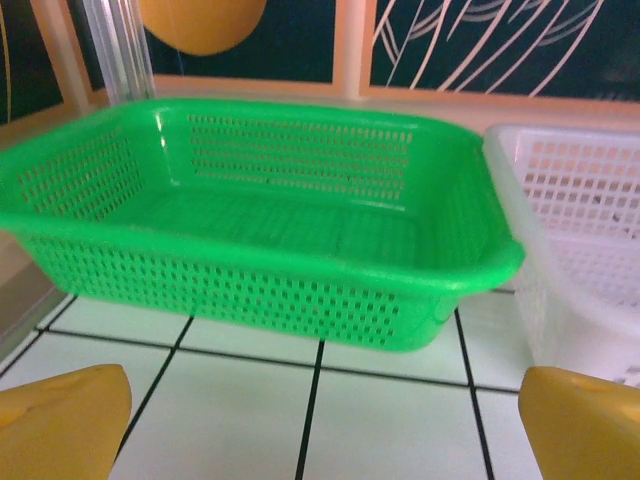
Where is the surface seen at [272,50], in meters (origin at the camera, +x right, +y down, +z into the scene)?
(-0.051, -0.214, 0.439)

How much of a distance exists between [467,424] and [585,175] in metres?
0.27

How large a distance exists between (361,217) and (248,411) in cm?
23.5

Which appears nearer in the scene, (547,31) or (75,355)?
(75,355)

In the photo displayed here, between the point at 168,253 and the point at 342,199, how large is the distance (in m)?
0.24

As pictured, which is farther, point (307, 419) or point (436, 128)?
point (436, 128)

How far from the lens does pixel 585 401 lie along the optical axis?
7.4cm

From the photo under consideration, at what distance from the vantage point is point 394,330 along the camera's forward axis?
245mm

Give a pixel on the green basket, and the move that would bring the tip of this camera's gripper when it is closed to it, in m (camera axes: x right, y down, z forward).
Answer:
[269, 225], offset (-0.050, -0.051, 0.303)

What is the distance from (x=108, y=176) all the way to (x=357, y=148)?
251mm

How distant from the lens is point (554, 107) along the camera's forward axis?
42.7cm

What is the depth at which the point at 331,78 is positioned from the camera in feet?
1.47

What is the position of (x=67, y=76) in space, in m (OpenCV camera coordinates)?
(-0.249, -0.165, 0.389)

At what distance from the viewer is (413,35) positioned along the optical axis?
411 mm

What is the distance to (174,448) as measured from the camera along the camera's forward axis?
21.4 centimetres

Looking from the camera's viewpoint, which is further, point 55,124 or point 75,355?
point 55,124

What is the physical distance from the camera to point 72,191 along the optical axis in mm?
346

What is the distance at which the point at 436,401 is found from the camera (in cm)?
24.2
